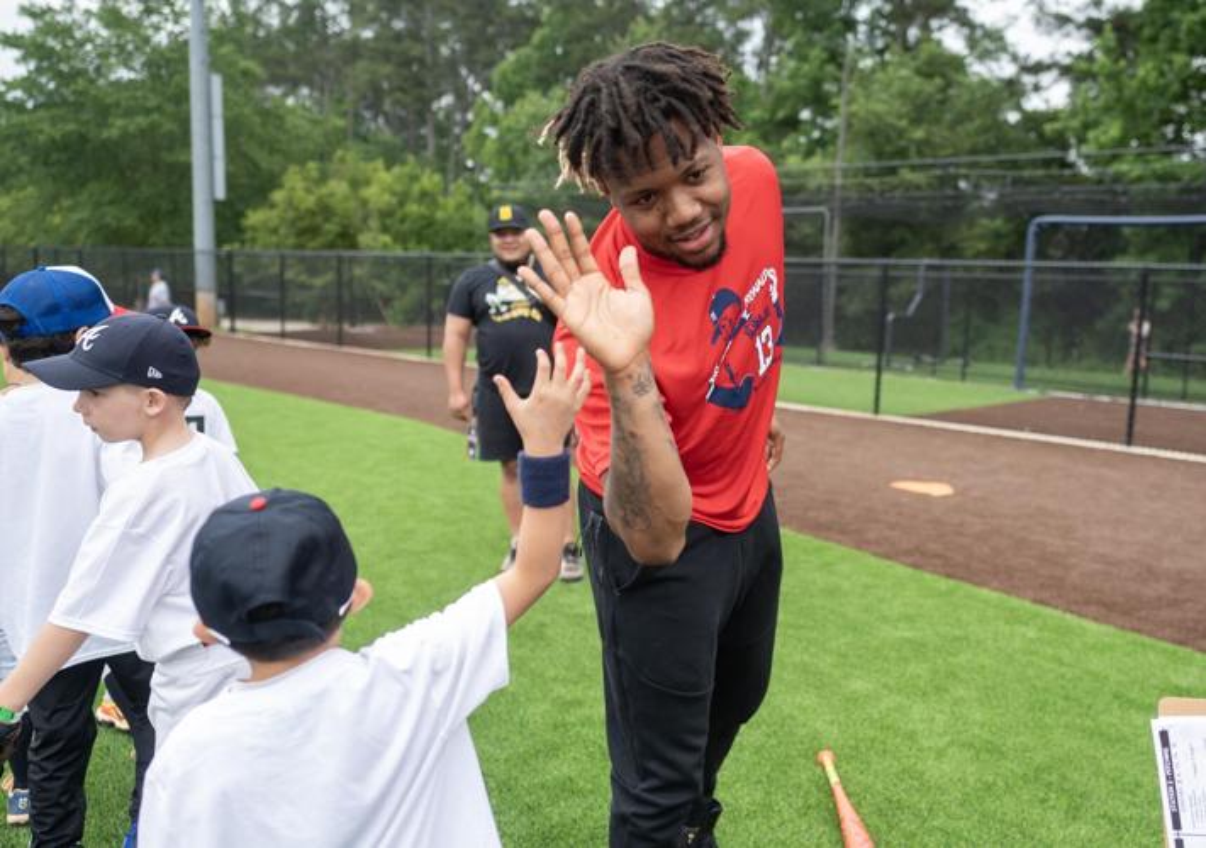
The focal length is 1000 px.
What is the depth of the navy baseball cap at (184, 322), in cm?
408.6
